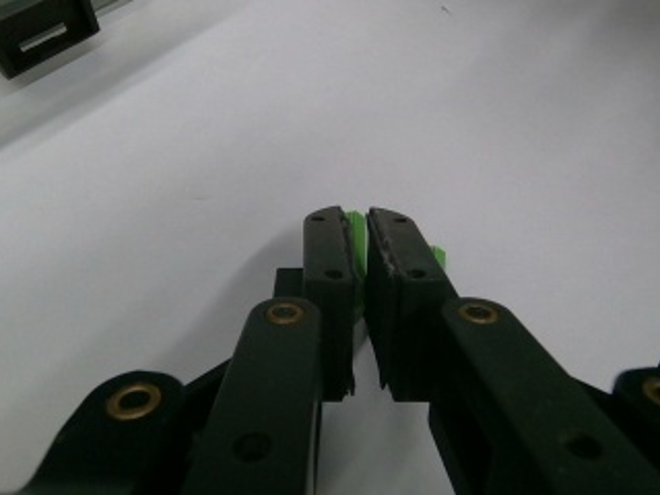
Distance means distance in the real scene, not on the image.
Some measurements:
As the crow flies, the spot at (83, 163) to the spot at (434, 316) is 0.093 m.
The distance from the camera to the spot at (483, 209) is 0.132 m.
Seen from the camera, the spot at (547, 133) lies at a depth of 0.149 m.
The camera is separated from the spot at (196, 252) by 0.109 m.
